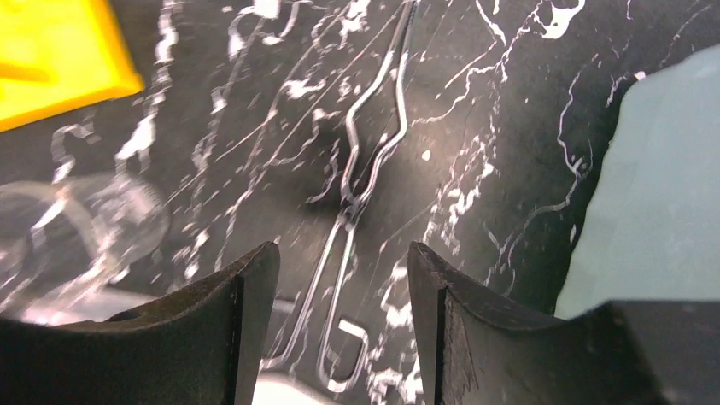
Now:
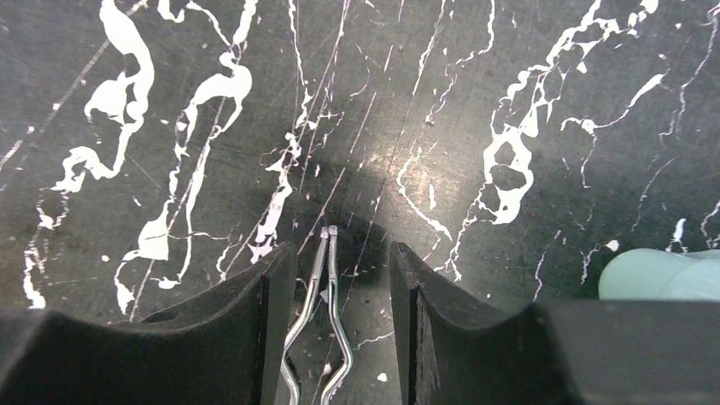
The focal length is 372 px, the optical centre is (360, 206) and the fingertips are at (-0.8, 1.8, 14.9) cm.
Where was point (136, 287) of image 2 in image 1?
[246, 38]
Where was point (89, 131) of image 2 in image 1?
out of view
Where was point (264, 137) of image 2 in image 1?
out of view
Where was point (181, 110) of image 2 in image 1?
out of view
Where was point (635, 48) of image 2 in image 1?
out of view
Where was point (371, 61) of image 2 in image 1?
out of view
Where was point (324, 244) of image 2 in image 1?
[403, 25]
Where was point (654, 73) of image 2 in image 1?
out of view
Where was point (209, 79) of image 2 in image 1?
out of view
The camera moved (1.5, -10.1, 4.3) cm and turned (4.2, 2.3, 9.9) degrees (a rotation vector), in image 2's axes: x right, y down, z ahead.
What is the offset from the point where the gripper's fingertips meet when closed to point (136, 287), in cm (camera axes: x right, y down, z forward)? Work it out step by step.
Same point in image 1: (246, 38)
Lens distortion: small
With the camera's turn undone = (246, 38) rotated by (-4.2, -2.3, -9.9) degrees = (208, 90)
Shift in y = 90 − 287 = -197 px
Pixels from centre = 90 − 206 = -116 px
Depth = (focal length × move down − pixels from centre × move ahead) / shift = (372 × (-10.1) − (-116) × 4.3) / (-197) = (-3757.2 − (-498.8)) / (-197) = -3258.4 / (-197) = 16.5 cm
Right of the camera ≈ -10.1 cm
Down from the camera ≈ 3.6 cm
Offset = (right, down, depth) − fingertips = (-10.1, 3.6, 16.5) − (-0.8, 1.8, 14.9) = (-9.3, 1.8, 1.6) cm
Between the fingers? no
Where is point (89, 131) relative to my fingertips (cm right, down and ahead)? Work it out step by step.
Same point in image 1: out of view, so can't triangulate
Estimated depth ≈ 15.4 cm
Right of the camera ≈ -11.4 cm
Down from the camera ≈ -3.2 cm
Offset = (right, down, depth) − fingertips = (-11.4, -3.2, 15.4) − (-0.8, 1.8, 14.9) = (-10.6, -5.0, 0.5) cm
Between the fingers? no
